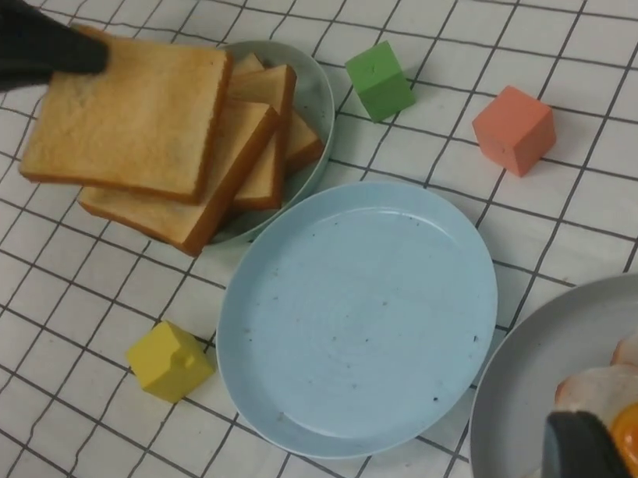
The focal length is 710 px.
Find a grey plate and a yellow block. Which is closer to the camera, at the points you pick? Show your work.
Grey plate: pixel (530, 366), depth ≈ 40.7 cm
Yellow block: pixel (169, 359), depth ≈ 45.5 cm
Comparison: 40.7 < 45.5
Closer: grey plate
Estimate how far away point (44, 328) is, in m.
0.553
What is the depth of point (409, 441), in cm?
41.5
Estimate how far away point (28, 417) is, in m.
0.521
